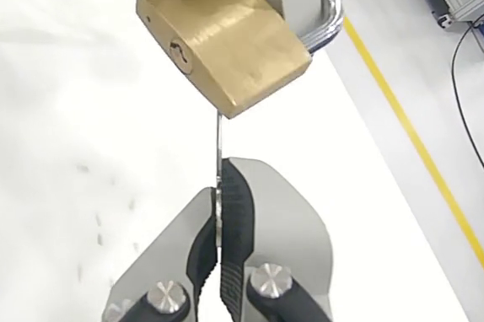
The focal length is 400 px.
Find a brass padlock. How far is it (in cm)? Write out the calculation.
Position in the image: (212, 21)
Edges: (177, 67), (264, 0)
Size in the image = √((264 − 177)² + (67 − 0)²) = 110 px
Actual size ≈ 3.3 cm
Depth = focal length × actual size / size in the image = 400 × 3.3 / 110 = 12.0 cm
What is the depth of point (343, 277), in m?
0.35
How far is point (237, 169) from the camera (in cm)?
11.5
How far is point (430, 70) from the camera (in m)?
2.34
